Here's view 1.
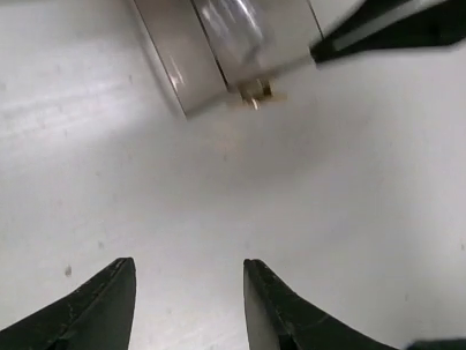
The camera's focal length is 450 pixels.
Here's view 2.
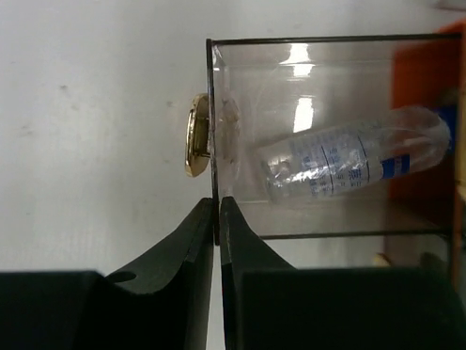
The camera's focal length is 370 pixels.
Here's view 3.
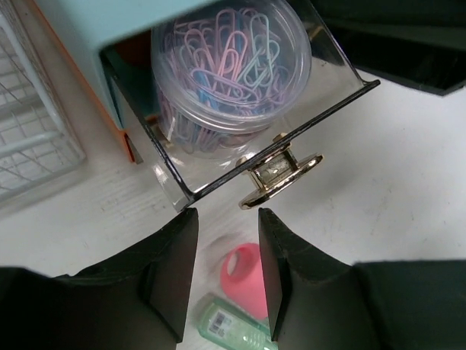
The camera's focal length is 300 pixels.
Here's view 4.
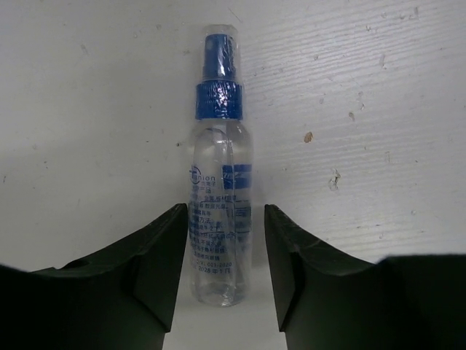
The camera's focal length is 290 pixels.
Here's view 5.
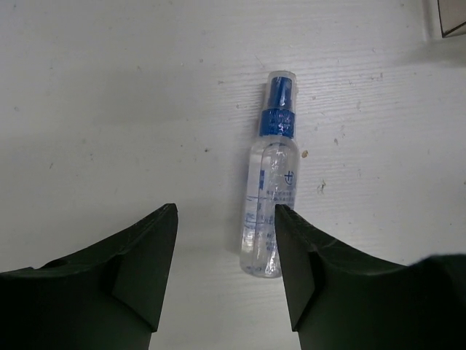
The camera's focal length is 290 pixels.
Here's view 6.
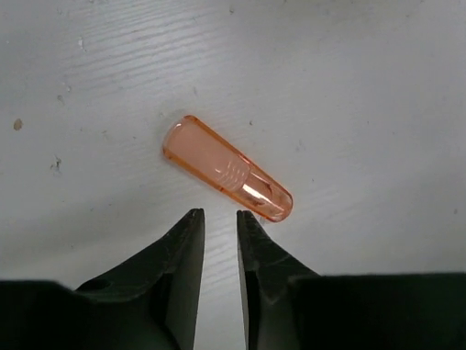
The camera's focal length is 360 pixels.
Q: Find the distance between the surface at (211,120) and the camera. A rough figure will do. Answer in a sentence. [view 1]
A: From the look of it, the surface at (211,120) is 32 centimeters from the camera.
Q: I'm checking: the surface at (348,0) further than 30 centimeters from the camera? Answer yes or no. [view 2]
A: no
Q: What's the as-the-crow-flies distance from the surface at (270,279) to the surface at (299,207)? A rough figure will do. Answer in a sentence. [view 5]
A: The surface at (299,207) lies at a distance from the surface at (270,279) of about 6 centimeters.
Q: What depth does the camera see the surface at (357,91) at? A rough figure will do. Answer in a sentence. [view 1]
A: Relative to the camera, the surface at (357,91) sits at a depth of 39 centimeters.
